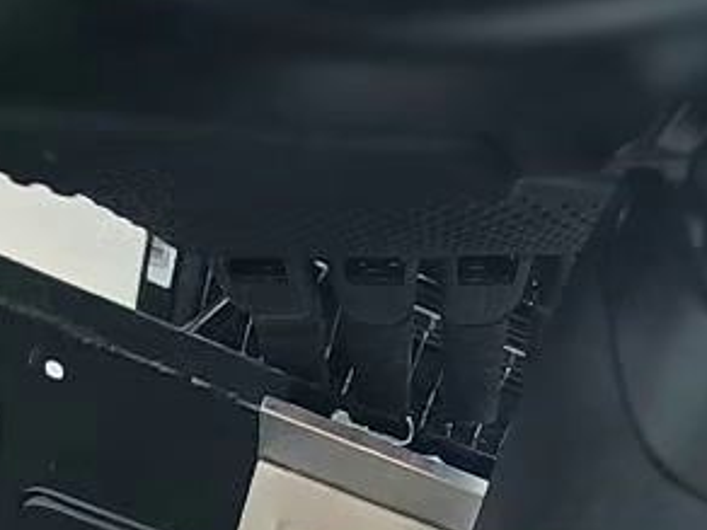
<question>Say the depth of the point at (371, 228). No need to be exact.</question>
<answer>roughly 77 mm</answer>
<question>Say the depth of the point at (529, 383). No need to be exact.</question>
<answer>roughly 63 mm</answer>
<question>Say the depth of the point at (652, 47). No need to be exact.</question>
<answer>roughly 52 mm</answer>
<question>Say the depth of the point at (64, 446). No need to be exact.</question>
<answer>roughly 235 mm</answer>
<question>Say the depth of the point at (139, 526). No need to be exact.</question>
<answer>roughly 238 mm</answer>
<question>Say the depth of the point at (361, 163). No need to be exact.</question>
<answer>roughly 66 mm</answer>
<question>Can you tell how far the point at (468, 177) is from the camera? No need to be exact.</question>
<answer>roughly 65 mm</answer>
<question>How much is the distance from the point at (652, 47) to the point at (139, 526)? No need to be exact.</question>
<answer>roughly 230 mm</answer>
